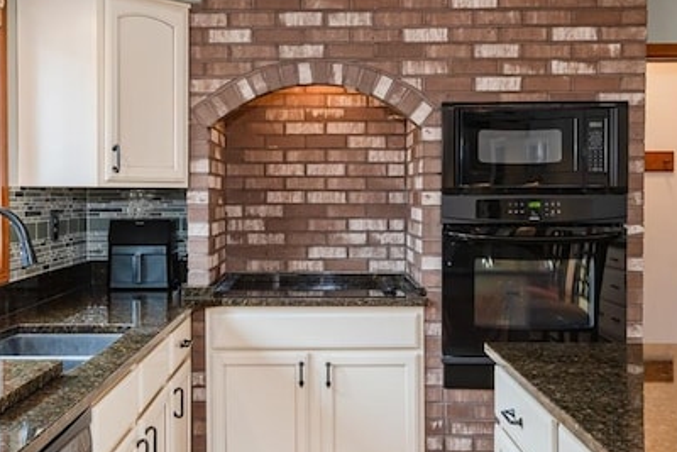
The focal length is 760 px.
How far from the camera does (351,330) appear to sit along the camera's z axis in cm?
311

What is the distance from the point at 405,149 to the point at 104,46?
1.47 m

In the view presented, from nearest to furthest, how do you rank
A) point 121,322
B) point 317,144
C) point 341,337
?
point 121,322
point 341,337
point 317,144

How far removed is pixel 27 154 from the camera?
2923mm

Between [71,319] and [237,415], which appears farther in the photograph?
[237,415]

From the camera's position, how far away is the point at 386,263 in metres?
3.71

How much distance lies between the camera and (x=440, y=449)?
10.5 feet

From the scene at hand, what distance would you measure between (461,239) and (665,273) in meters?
2.13

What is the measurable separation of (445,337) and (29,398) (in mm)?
1917

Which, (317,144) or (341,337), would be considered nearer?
(341,337)

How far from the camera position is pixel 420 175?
128 inches

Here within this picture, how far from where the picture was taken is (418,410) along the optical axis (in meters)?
3.15

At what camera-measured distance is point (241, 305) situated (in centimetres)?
309

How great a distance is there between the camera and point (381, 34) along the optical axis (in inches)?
125

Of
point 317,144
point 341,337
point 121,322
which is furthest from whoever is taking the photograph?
point 317,144

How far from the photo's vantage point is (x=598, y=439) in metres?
1.29

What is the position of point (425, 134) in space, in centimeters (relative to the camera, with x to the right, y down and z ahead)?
(36, -38, 319)

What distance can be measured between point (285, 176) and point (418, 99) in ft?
2.70

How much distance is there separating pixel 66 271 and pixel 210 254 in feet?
2.15

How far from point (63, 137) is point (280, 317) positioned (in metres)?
1.11

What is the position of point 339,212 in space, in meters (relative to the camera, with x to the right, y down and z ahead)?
(0.00, -0.07, 3.69)

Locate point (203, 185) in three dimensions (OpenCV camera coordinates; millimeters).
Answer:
(-568, -171, 3210)
